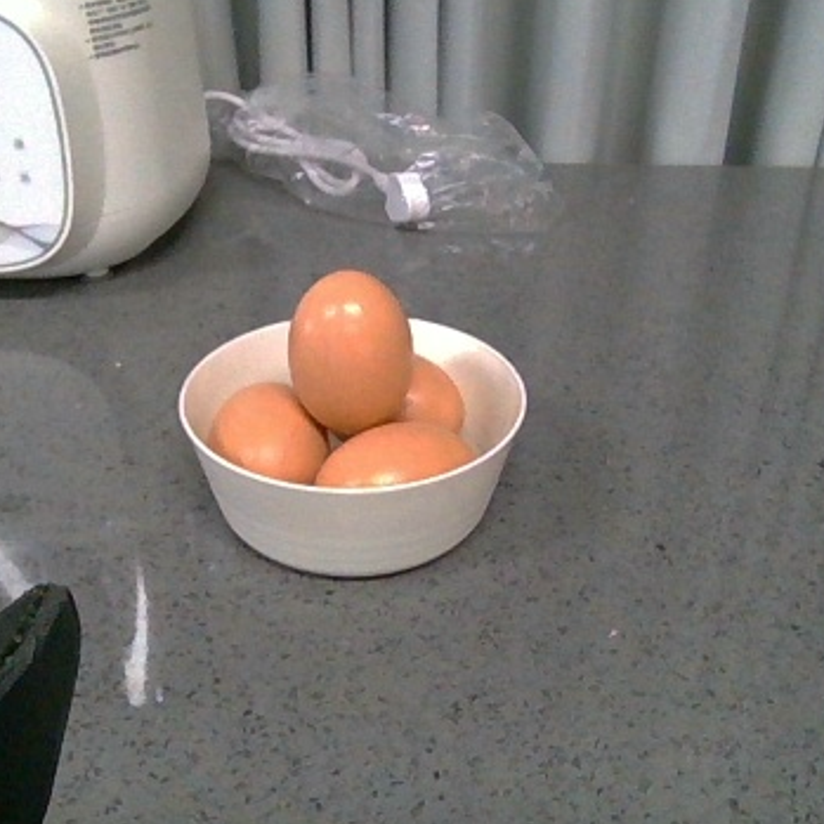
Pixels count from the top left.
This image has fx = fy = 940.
fingertip distance (the white bowl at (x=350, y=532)): 7.5 inches
the top egg distance from fingertips: 8.1 inches
